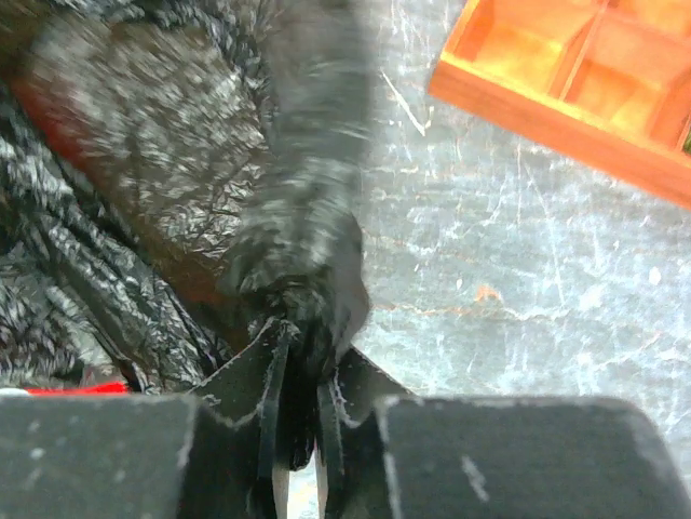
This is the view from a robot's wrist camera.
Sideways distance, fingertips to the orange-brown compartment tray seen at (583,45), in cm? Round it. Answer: 20 cm to the right
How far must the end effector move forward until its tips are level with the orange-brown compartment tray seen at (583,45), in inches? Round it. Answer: 10 in
